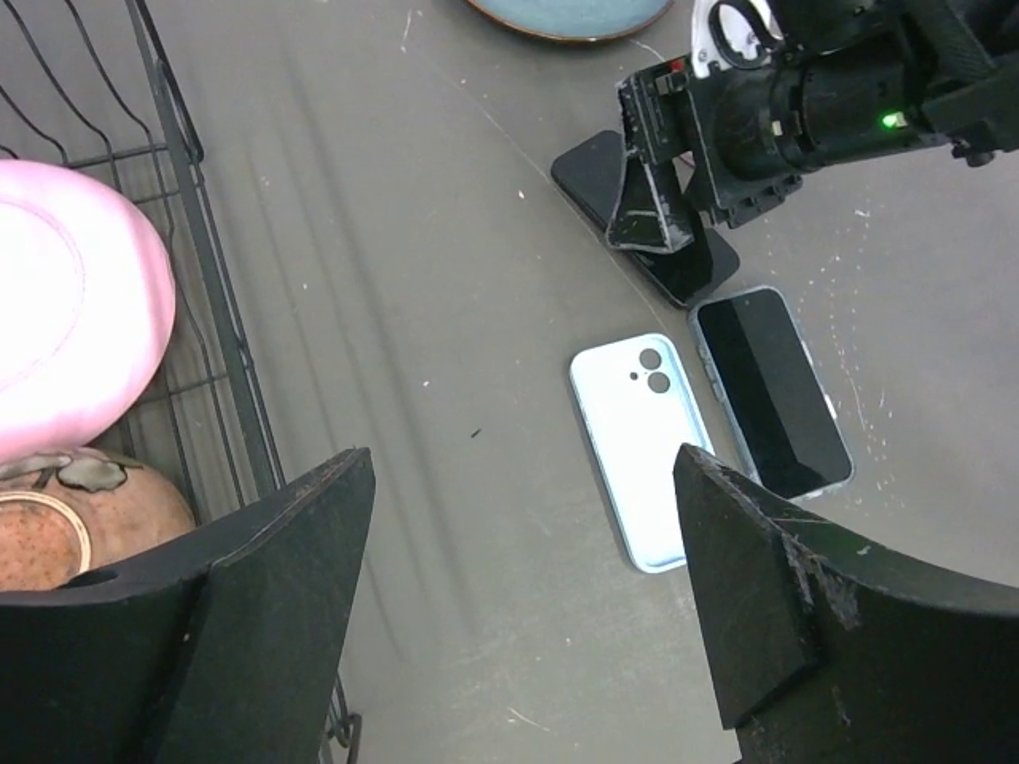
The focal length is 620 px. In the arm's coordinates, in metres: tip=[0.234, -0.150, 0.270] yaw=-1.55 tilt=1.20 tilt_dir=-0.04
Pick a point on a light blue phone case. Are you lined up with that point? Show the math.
Light blue phone case: at (640, 446)
Where the gripper would land if lowered straight down: (470, 542)
Offset right in the image ≈ 0.112 m
Offset up in the image ≈ 0.064 m
Image right, in the arm's axes = (cos(yaw), sin(yaw)) = (cos(-1.55), sin(-1.55)) = (0.021, -1.000)
Image up, in the arm's axes = (-sin(yaw), cos(yaw)) = (1.000, 0.021)
Move = offset right × image right + offset up × image up = 0.112 × (0.021, -1.000) + 0.064 × (1.000, 0.021) = (0.066, -0.111) m
Target = tip + move = (0.234, -0.150) + (0.066, -0.111) = (0.300, -0.261) m
Distance to move = √(0.066² + (-0.111)²) = 0.129 m
Lined up (within 0.02 m)? 0.129 ≥ 0.02, so no
